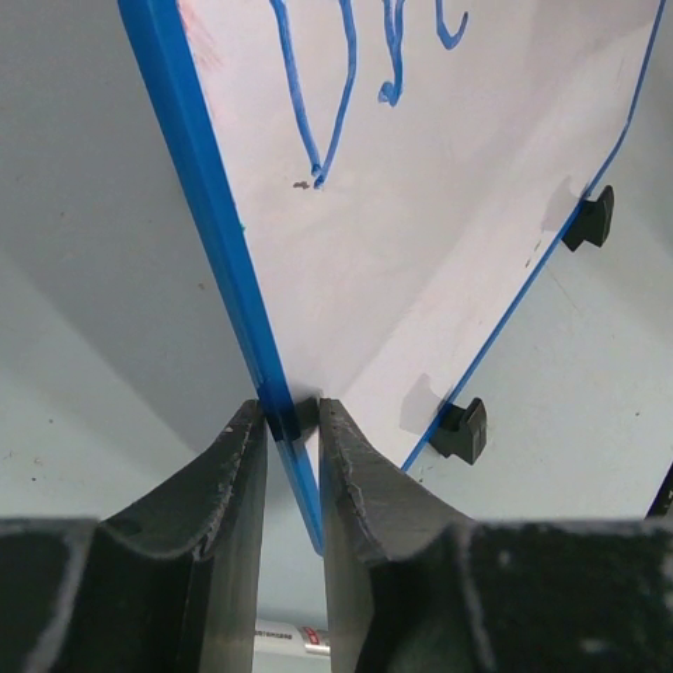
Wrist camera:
Is the whiteboard near x=391, y=129 to the gripper's left or to its right?

right

Given the gripper's current pointing direction, how far ahead of the fingertips is the whiteboard near x=391, y=129?

roughly 0.040 m

